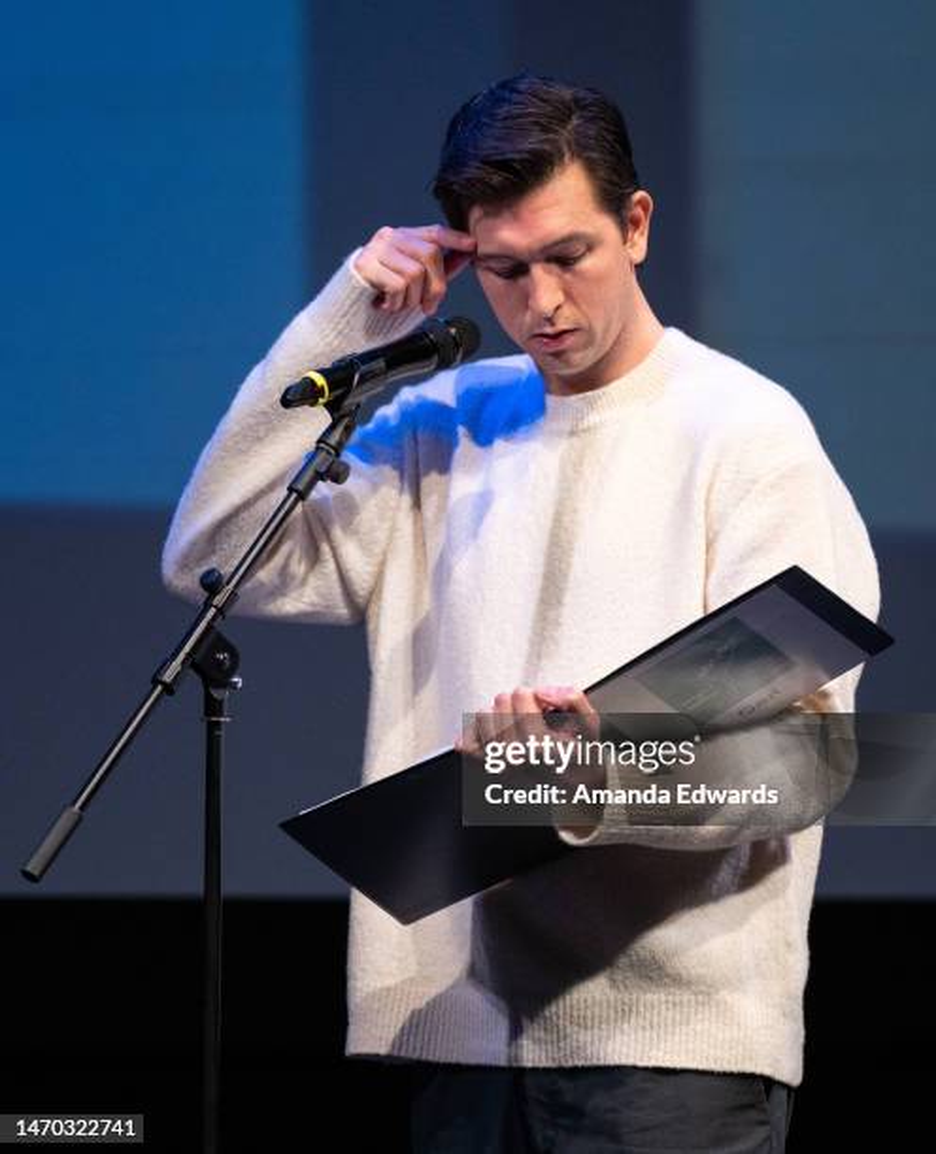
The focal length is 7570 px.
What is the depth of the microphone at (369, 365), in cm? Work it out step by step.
Edges: (282, 408), (478, 326)
True size across the line of sight ≈ 21.3 cm
Size in pixels = √((478 − 282)² + (408 − 326)²) = 212 px
Distance = focal length × true size / size in pixels = 7570 × 21.3 / 212 = 760.6 cm
